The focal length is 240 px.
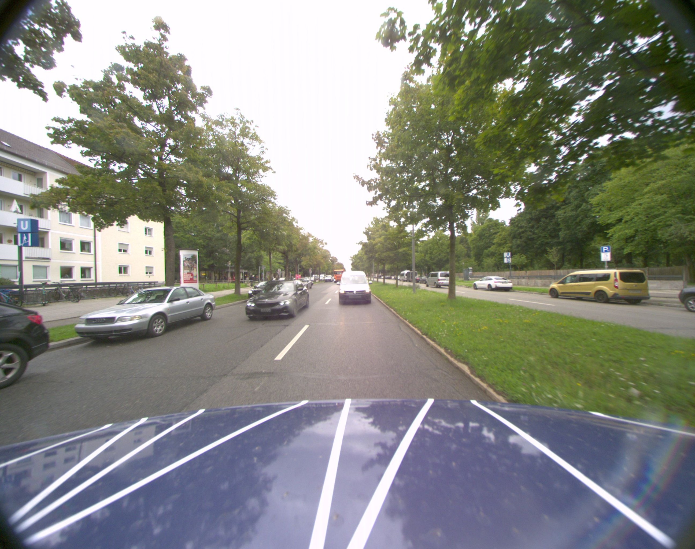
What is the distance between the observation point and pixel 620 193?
25.7 metres

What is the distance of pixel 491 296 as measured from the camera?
56.6 ft

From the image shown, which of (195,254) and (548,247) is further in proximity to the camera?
(548,247)

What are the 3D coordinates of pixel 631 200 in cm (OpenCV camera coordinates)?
(3003, -817, 2595)

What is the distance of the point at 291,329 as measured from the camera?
799 centimetres

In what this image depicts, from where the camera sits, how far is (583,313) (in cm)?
981

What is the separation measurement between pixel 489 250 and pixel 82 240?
7591 cm

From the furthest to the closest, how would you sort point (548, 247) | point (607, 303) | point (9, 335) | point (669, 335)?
point (548, 247)
point (607, 303)
point (669, 335)
point (9, 335)

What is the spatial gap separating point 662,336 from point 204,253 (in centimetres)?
5423

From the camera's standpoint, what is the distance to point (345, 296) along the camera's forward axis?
12705 mm

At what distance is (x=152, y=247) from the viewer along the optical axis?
122ft

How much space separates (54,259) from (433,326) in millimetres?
36583

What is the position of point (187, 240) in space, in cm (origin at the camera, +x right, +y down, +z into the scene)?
(-2881, -647, 4352)

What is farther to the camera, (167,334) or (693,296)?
(693,296)

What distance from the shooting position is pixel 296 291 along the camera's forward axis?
10.4 metres

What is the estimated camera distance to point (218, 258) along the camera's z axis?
47398 millimetres

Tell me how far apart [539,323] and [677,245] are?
30371 millimetres

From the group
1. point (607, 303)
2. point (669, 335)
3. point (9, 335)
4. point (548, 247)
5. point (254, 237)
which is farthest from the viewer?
point (548, 247)

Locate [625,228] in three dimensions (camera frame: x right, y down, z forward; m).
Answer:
(26.83, -4.71, 23.67)

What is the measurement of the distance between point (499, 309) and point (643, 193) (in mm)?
26387

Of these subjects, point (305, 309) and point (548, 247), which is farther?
point (548, 247)

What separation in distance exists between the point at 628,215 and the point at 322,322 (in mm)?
33000

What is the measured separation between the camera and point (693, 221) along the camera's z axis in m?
18.8
